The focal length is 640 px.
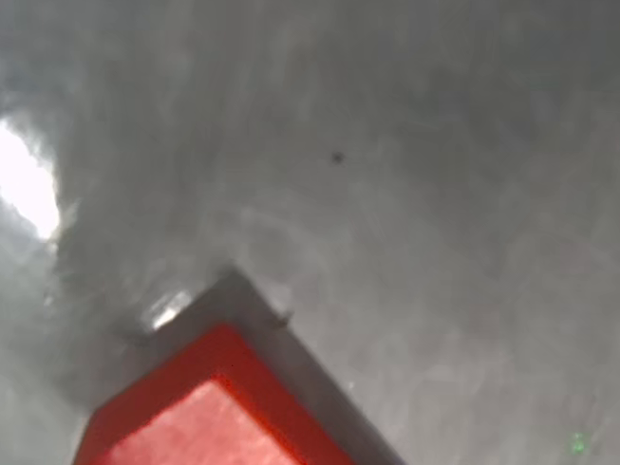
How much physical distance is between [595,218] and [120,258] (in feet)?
0.26

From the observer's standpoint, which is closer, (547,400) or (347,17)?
(347,17)

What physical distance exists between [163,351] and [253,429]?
21 millimetres

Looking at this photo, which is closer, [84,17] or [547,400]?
[84,17]

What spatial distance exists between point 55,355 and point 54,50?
45 millimetres

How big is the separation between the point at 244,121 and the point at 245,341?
34 mm

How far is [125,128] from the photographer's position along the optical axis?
0.319 feet

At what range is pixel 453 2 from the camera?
0.300 feet

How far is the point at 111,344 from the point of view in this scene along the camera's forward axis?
0.11 meters

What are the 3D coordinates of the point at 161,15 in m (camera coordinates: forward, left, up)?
(0.092, 0.018, 0.026)

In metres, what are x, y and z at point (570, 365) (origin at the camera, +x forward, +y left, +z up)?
(0.114, -0.050, -0.024)

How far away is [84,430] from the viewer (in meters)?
0.11

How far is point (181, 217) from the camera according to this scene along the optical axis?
0.335 feet

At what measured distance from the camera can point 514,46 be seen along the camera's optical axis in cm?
9.4

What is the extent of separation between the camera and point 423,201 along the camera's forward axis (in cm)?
10.2

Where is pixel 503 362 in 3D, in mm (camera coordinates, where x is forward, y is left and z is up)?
(113, -36, -23)

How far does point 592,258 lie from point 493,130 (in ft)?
0.10

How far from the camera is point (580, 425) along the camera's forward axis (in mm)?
120

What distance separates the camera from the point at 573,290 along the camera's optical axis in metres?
0.11

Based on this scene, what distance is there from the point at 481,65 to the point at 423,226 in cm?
2.5
